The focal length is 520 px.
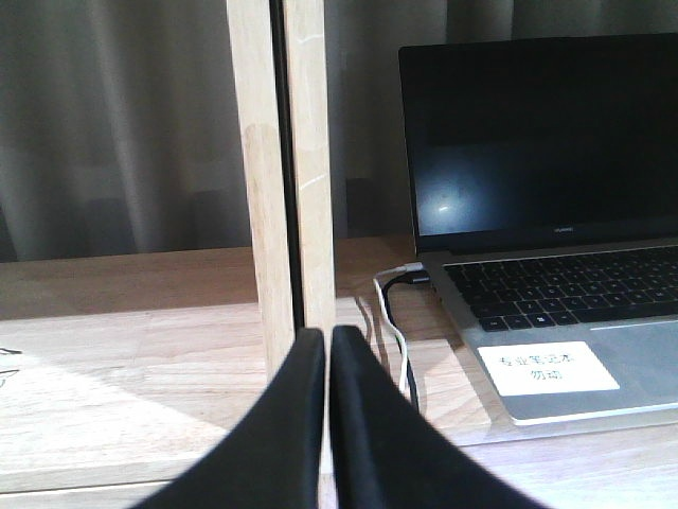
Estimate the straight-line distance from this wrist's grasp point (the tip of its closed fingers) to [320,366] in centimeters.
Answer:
1.8

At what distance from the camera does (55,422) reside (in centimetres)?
34.1

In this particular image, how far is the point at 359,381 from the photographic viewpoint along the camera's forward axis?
0.095 m

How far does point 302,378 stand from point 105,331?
385mm

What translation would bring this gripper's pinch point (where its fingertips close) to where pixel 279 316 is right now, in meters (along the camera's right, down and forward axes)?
(-0.025, 0.017, 0.165)

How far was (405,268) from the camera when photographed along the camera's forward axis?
1.668 ft

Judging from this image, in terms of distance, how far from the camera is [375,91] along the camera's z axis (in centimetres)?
61.9

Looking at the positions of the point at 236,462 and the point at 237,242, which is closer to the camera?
the point at 236,462

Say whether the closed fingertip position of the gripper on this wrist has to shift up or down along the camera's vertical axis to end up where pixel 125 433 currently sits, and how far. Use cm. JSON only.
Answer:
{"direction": "down", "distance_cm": 9.9}

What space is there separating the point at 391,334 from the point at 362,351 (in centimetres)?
32.9

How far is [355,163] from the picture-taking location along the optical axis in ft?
2.165

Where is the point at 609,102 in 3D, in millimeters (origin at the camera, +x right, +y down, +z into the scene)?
(298, -135, 546)

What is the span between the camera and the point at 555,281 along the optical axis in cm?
46.8

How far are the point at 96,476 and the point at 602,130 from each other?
1.789 ft

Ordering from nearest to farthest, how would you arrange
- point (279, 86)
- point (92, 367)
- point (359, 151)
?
1. point (279, 86)
2. point (92, 367)
3. point (359, 151)

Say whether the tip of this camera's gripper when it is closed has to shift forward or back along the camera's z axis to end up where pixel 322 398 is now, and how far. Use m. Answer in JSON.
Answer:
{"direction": "back", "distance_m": 0.019}

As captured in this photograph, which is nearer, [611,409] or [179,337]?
[611,409]

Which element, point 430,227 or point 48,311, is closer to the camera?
point 48,311

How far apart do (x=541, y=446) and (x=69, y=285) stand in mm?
431

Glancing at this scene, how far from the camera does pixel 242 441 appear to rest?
0.076 metres

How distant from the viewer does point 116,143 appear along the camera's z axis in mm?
606

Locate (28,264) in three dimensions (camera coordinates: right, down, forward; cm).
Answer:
(-31.9, 3.5, 56.4)

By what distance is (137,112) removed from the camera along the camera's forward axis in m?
0.598

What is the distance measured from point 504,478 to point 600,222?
32.4 centimetres

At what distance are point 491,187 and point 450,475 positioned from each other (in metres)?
0.499

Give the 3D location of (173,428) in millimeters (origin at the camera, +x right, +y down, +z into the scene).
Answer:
(-99, 128, 341)

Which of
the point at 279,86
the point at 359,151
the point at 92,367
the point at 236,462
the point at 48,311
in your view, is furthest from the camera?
the point at 359,151
